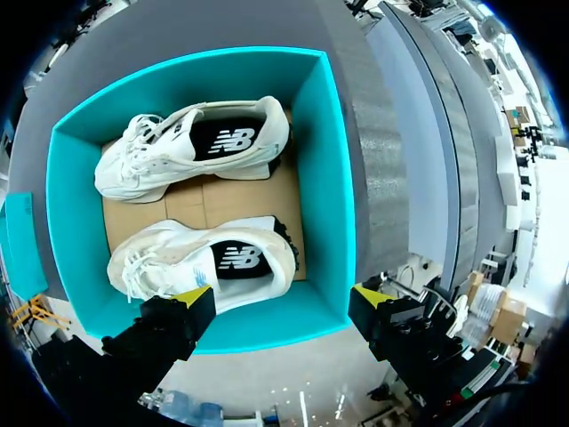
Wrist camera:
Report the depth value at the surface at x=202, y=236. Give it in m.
around 0.183 m

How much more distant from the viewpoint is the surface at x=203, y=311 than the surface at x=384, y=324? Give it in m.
around 0.024 m

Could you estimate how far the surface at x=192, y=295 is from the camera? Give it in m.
around 0.087 m

